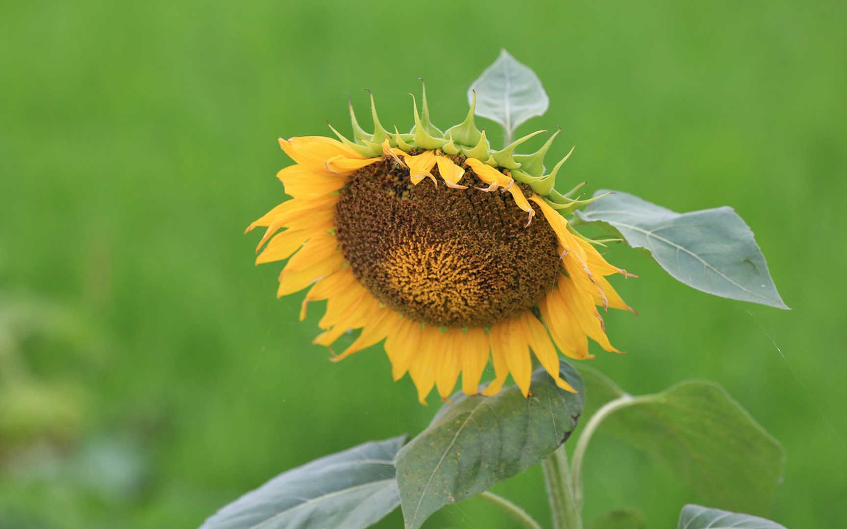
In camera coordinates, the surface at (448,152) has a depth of 0.565 m.
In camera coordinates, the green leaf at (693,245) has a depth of 0.577 m.
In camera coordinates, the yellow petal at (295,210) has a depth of 0.608 m.
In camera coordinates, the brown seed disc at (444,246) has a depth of 0.585 m.
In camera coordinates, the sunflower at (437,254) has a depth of 0.588 m.
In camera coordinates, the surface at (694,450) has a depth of 0.704 m.
